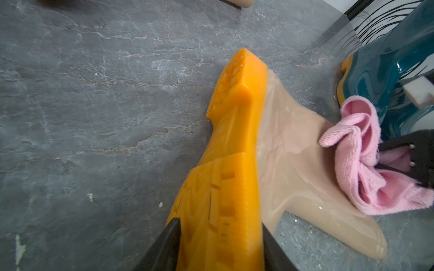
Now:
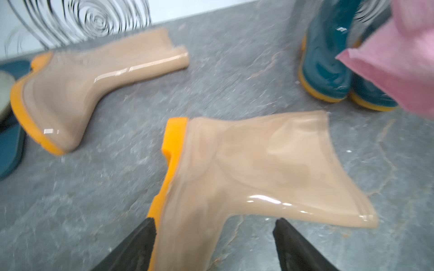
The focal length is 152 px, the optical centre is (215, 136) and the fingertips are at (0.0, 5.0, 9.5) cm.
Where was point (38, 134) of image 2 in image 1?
out of view
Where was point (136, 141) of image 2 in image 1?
[163, 56]
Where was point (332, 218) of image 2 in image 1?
[353, 239]
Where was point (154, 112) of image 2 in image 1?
[194, 33]
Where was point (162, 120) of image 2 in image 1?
[202, 50]
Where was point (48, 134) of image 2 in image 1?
out of view
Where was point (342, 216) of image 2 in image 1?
[366, 239]
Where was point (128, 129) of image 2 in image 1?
[154, 32]
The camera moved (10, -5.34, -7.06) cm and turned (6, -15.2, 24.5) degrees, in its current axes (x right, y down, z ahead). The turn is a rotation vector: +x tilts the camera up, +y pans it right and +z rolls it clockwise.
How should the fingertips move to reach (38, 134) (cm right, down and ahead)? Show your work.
In image 1: out of view, so can't triangulate
Depth ~ 19.9 cm
Right of the camera = (x - centre x) * depth / focal length = (38 - 215) * 19.9 / 152 = -23.2 cm
Down from the camera = (y - centre y) * depth / focal length = (134 - 136) * 19.9 / 152 = -0.3 cm
From the fingertips = (right, down, depth) - fingertips = (-23.2, -0.3, 19.9) - (0.0, 5.0, 9.5) = (-23.2, -5.3, 10.4) cm
Between the fingers? no
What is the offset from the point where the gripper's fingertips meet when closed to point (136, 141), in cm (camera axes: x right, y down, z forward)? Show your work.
In image 1: (163, 56)
Lens distortion: small
With the camera's turn undone = (163, 56) rotated by (-6, 15.2, -24.5) degrees = (184, 97)
Disparity in x = 184 - 136 = 48 px
Pixels from centre = 184 - 215 = -31 px
Depth = (focal length * move right - pixels from centre * move ahead) / disparity = (152 * 10 - (-31) * (-7.06)) / 48 = (1520 - 218.86) / 48 = 1301.14 / 48 = 27.1 cm
Right of the camera ~ -14.1 cm
Down from the camera ~ 0.7 cm
From the fingertips = (right, down, depth) - fingertips = (-14.1, 0.7, 27.1) - (0.0, 5.0, 9.5) = (-14.1, -4.3, 17.6) cm
Between the fingers? no
